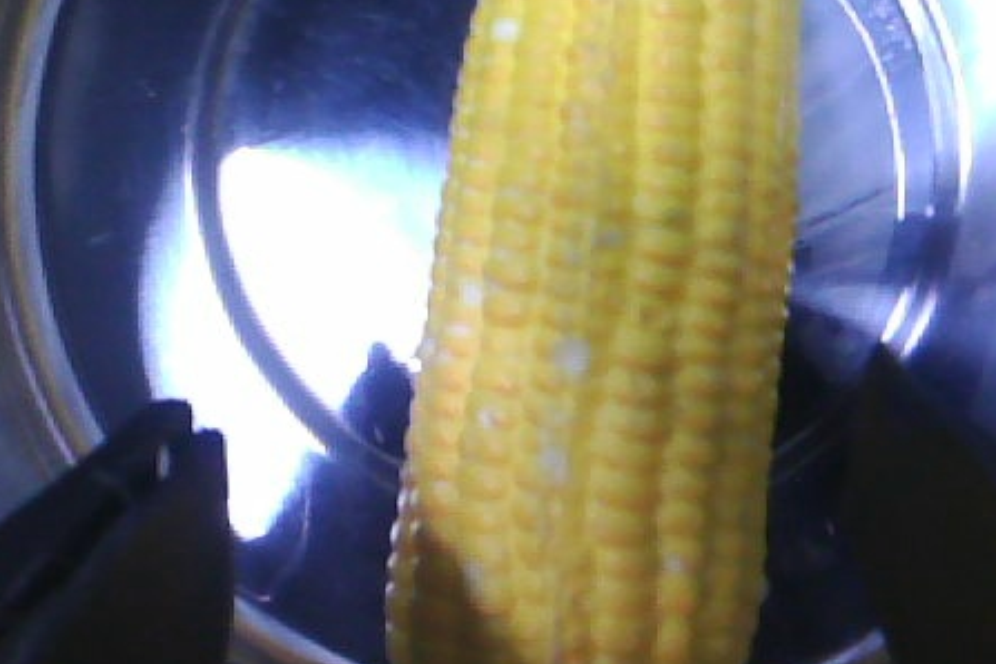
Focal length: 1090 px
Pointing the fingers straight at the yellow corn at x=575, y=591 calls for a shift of 0.3 centimetres to the right and 0.3 centimetres down.
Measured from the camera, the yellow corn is 10.4 centimetres away.
